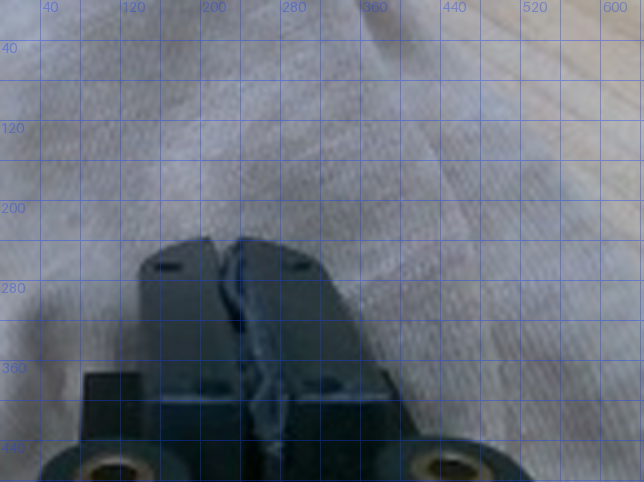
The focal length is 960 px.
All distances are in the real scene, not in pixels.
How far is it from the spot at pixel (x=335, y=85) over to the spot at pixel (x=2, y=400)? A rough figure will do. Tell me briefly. Approximately 0.04 m.
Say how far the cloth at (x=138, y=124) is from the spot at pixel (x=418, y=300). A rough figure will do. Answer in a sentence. I'd say 0.03 m.
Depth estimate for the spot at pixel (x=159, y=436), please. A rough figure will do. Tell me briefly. Depth: 0.07 m.
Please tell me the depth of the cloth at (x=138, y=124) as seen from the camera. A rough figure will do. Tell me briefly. Depth: 0.09 m.
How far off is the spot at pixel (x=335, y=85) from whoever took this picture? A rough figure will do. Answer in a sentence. It's about 0.09 m away.
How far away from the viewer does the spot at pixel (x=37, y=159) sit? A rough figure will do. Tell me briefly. Roughly 0.08 m.
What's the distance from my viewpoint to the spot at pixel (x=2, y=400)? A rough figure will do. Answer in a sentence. Its depth is about 0.08 m.
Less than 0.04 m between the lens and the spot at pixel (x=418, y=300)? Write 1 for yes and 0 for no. 0
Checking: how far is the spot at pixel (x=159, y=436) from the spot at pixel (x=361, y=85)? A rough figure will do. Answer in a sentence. My estimate is 0.04 m.
